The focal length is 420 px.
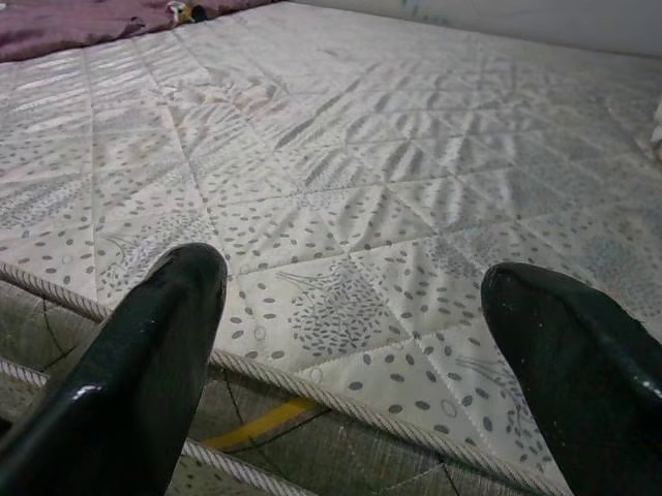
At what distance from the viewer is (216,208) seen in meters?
0.410

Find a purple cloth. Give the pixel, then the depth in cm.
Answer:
[62,26], 85.2 cm

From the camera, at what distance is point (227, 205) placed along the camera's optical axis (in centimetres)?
41.6

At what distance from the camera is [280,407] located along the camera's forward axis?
264mm

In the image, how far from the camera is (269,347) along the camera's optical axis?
0.285 meters

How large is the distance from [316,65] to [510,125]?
0.396 metres

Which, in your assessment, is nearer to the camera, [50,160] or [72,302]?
[72,302]

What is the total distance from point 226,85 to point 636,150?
0.662 metres

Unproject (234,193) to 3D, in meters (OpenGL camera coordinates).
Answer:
(-0.102, 0.056, -0.435)

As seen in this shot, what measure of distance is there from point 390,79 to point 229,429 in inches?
28.27

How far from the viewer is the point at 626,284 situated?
0.378 metres

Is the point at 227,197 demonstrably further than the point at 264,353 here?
Yes

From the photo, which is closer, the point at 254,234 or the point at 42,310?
the point at 42,310

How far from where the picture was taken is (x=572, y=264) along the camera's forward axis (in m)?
0.394

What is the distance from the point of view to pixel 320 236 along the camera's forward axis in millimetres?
389

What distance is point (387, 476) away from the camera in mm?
248

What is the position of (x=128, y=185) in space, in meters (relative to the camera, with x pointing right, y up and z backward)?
(-0.210, 0.064, -0.433)

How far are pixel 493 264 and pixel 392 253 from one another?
9.3 cm
